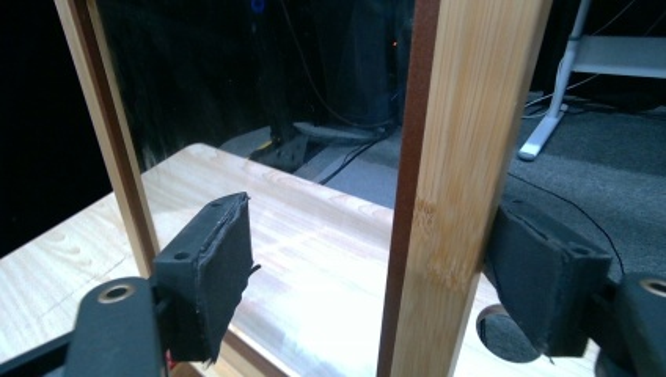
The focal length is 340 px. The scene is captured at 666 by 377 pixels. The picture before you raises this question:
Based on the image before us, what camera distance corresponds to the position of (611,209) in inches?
46.32

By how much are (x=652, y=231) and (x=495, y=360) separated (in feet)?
4.01

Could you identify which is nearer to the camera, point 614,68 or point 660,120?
point 614,68

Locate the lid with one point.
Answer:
(456, 157)

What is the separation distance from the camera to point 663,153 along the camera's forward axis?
4.464ft

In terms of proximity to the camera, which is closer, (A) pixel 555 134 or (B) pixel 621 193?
(B) pixel 621 193

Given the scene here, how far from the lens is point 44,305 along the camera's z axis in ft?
1.20

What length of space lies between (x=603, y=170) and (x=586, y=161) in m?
0.08

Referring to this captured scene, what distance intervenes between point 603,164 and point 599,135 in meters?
0.22

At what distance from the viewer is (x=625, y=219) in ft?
3.74

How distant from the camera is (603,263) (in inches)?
2.57

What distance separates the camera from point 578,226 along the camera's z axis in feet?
3.75

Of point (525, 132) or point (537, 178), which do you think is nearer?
point (537, 178)

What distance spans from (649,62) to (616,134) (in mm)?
305

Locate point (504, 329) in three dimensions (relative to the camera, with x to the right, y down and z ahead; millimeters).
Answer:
(142, 116, 280)

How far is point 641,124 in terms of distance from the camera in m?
1.52

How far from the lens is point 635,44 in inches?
54.00

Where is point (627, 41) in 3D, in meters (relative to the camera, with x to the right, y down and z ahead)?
(1.202, -0.598, 1.384)
